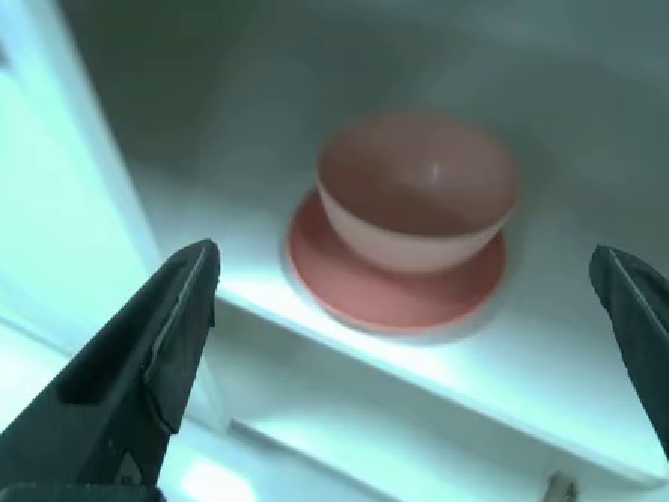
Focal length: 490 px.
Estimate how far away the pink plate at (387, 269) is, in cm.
38.9
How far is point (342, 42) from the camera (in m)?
0.64
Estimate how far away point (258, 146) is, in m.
0.50
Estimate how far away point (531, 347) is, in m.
0.38
